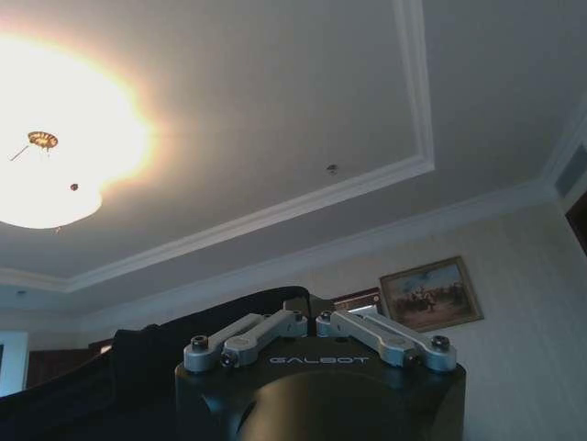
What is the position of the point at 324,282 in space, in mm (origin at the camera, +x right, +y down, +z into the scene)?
(379, 634, 3854)

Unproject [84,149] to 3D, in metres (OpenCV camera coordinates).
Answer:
(-1.178, -0.427, 2.060)

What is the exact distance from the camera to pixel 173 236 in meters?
3.381

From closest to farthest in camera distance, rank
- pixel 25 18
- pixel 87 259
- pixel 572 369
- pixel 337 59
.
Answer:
pixel 25 18 < pixel 337 59 < pixel 572 369 < pixel 87 259

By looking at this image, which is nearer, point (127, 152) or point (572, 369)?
point (127, 152)

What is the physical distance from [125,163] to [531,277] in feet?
11.165

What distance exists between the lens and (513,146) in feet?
8.787

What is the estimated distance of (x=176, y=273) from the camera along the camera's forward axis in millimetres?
3975

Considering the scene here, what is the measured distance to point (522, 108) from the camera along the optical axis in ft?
7.427

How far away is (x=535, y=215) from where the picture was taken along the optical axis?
10.737ft

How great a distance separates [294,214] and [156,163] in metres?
1.252

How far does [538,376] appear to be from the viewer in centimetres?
291.5

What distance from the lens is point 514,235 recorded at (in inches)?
129.55

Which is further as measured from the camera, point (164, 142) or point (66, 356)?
point (66, 356)

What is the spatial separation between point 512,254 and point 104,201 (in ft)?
11.372

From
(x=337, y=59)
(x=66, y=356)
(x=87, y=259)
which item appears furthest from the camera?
(x=66, y=356)

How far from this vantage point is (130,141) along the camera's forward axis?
81.68 inches

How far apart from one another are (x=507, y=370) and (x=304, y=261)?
6.944 ft

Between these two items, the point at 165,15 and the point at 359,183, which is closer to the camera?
the point at 165,15

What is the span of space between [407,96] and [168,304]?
3.736 metres

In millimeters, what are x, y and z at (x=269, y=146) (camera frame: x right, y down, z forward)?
(-129, -503, 2357)

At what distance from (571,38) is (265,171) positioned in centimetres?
187.7

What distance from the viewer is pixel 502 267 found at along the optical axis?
3.250 m
